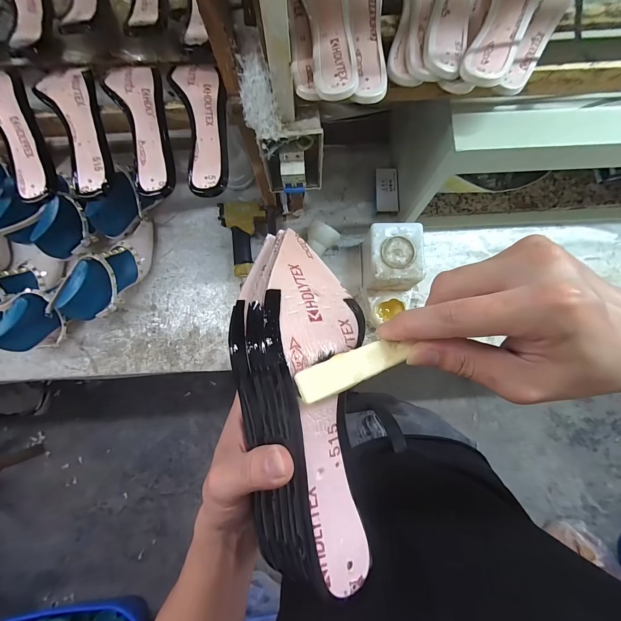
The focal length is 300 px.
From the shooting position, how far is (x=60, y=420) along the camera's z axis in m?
1.222

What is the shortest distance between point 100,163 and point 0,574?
67.72 inches

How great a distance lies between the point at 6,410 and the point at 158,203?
1052mm

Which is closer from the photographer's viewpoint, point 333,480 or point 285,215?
point 333,480

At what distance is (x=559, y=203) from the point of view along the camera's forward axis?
0.657 m

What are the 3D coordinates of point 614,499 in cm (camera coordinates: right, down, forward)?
(121.3, 75.6, 117.9)

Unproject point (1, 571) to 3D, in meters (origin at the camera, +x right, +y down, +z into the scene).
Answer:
(-1.207, 1.020, 1.153)

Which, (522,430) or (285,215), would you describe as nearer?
(285,215)

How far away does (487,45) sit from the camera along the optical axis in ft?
1.068

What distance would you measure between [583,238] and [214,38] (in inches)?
31.85

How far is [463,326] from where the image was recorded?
0.502ft

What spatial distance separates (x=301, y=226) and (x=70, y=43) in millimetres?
442

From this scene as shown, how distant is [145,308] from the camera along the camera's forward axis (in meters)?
0.669

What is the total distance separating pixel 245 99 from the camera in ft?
1.247

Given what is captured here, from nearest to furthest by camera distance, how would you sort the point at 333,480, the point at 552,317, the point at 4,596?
1. the point at 552,317
2. the point at 333,480
3. the point at 4,596

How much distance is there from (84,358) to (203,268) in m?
0.321

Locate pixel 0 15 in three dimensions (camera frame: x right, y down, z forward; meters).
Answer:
(-0.429, -0.408, 0.408)

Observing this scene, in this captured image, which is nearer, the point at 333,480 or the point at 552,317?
the point at 552,317

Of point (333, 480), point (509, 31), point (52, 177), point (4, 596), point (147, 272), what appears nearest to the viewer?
point (333, 480)

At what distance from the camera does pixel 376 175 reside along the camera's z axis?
672 millimetres

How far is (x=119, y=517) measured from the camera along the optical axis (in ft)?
3.865

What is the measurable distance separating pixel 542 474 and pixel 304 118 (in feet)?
5.115

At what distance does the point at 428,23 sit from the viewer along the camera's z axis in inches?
13.54
